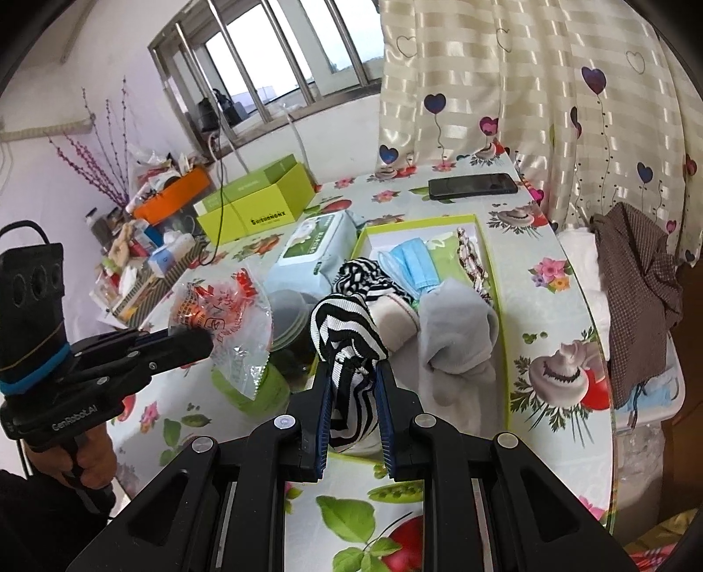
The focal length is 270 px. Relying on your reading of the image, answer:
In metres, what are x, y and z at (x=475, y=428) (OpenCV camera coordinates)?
(0.080, 0.084, 0.148)

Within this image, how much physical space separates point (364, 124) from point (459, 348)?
542 millimetres

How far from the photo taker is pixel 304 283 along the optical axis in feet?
0.89

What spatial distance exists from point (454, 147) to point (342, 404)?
21.56 inches

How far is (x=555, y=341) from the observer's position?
178 millimetres

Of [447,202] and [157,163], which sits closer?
[447,202]

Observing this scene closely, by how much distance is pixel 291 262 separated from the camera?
28.9 cm

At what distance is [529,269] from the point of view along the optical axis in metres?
0.24

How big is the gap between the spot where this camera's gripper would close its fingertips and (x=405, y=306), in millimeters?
95

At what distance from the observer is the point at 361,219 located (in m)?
0.44

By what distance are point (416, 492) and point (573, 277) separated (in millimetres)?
244

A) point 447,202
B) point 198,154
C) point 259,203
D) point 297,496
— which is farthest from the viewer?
point 198,154

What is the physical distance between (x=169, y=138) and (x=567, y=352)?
105.8cm

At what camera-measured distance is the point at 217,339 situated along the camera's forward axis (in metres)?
0.17

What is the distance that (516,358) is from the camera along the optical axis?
18.7cm

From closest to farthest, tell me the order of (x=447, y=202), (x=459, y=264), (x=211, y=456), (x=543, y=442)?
(x=211, y=456)
(x=543, y=442)
(x=459, y=264)
(x=447, y=202)

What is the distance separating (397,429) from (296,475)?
1.37 inches

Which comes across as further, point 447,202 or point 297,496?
point 447,202

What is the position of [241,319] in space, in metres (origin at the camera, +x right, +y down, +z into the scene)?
(-0.077, 0.015, 0.179)

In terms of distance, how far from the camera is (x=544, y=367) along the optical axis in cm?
17.0

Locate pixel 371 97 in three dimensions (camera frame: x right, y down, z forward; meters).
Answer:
(0.044, -0.422, 0.451)

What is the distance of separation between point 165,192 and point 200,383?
0.58 metres

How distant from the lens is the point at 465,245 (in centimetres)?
24.5

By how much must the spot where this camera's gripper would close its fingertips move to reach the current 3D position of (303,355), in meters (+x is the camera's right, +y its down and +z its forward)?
(-0.044, 0.014, 0.109)

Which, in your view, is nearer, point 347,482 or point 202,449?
point 202,449

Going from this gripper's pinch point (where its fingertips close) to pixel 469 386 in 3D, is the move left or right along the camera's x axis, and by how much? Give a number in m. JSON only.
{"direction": "right", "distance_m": 0.074}

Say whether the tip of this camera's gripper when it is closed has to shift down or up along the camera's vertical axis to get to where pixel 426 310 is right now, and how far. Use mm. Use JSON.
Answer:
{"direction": "up", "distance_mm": 28}
